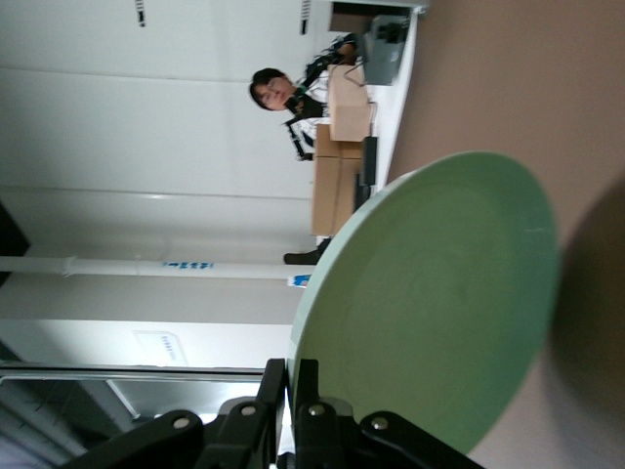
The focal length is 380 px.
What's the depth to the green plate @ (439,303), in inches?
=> 7.5in
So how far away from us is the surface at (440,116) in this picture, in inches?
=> 17.2in
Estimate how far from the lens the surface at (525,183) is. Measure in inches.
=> 6.7in
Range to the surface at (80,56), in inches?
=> 82.0in
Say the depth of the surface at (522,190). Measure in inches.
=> 6.8in
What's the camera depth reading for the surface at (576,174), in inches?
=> 8.4in
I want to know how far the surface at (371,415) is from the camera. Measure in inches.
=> 4.5in
